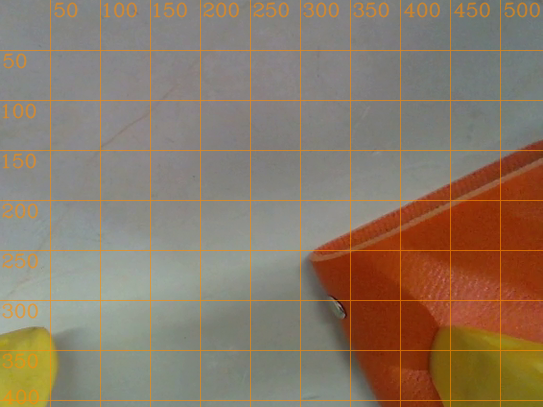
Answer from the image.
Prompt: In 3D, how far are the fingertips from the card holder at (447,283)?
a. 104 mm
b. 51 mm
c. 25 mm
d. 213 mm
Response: b.

